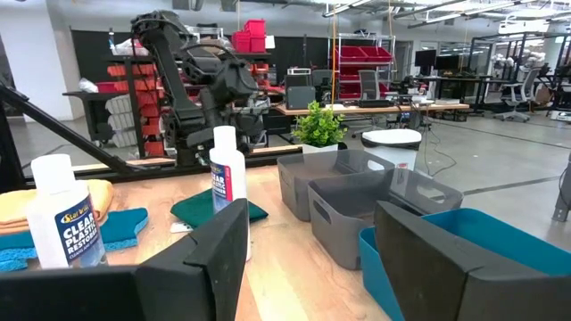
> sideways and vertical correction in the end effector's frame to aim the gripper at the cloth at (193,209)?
left: 17.8 cm, down: 20.5 cm
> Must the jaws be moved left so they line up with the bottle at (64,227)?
yes
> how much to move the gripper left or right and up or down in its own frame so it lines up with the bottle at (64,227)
left: 20.0 cm, down: 8.3 cm
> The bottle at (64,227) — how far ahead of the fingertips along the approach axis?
11.2 cm
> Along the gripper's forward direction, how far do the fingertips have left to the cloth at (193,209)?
35.5 cm
